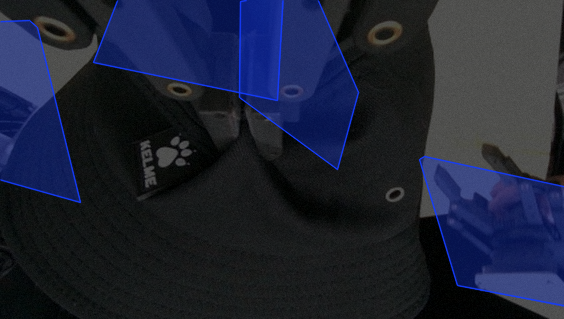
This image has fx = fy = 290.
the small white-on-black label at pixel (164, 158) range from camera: 9.6 centimetres
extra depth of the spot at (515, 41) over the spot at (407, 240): 15.6 centimetres
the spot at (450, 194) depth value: 31.7 centimetres
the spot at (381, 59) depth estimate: 8.2 centimetres
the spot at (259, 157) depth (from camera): 9.1 centimetres
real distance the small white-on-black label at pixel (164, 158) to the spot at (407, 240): 9.9 centimetres
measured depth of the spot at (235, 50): 8.0 centimetres
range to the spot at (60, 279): 13.7 centimetres
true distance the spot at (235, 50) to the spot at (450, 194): 31.6 centimetres
